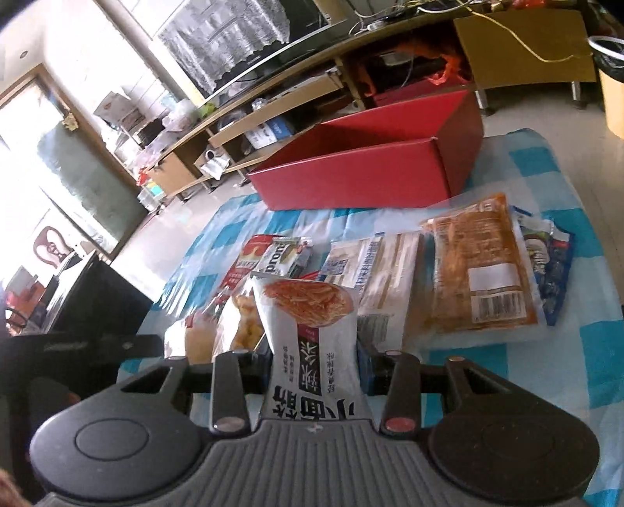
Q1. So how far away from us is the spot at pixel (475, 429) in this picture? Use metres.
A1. About 0.048 metres.

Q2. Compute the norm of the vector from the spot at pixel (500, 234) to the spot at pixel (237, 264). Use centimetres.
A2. About 30.2 centimetres.

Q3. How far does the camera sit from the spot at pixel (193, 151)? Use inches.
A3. About 58.1 inches.

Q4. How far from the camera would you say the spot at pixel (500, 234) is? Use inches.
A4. About 7.1 inches.

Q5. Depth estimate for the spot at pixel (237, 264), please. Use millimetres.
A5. About 368 millimetres.

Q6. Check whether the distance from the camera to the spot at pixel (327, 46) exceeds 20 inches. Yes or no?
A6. Yes.

